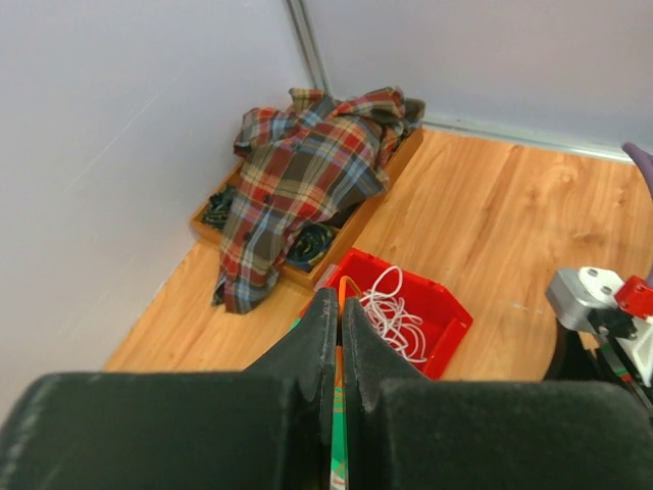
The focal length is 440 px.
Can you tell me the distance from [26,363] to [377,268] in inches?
18.61

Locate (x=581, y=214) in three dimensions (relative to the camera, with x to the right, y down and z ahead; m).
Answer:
(0.372, -0.044, 0.627)

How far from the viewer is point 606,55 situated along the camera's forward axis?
63.3 cm

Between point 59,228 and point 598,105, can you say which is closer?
point 59,228

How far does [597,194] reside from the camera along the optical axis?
64.0 cm

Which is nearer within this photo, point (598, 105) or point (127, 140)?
point (127, 140)

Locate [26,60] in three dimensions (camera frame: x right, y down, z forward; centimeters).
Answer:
(-32.8, -20.1, 48.9)

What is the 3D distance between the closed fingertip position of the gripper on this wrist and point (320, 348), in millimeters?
53

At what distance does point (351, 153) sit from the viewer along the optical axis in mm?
610

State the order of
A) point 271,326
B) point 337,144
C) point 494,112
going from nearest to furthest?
point 337,144 → point 271,326 → point 494,112

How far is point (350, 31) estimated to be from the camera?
81.3 centimetres

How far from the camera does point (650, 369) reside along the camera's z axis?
0.267m

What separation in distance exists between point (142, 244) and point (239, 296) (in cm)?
17.5

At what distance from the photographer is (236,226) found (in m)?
0.676

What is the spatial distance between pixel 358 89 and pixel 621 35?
47.0 cm

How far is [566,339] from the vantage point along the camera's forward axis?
33.3 centimetres

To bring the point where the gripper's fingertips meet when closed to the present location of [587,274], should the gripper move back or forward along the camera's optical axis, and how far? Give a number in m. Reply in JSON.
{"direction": "forward", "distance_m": 0.141}

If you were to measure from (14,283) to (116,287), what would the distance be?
0.143 metres

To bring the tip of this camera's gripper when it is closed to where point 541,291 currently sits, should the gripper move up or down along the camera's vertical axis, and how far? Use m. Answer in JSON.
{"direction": "down", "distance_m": 0.042}

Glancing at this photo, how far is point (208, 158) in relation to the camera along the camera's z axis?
0.757m

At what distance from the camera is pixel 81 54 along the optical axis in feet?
1.758

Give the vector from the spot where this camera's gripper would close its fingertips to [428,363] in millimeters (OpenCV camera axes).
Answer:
(115, 120, 366)

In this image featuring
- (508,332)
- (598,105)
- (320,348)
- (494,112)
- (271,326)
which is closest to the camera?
(320,348)

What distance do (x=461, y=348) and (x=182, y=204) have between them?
0.489 m

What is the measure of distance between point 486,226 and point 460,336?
0.647 feet

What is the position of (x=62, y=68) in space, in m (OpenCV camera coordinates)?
(-0.308, -0.205, 0.522)
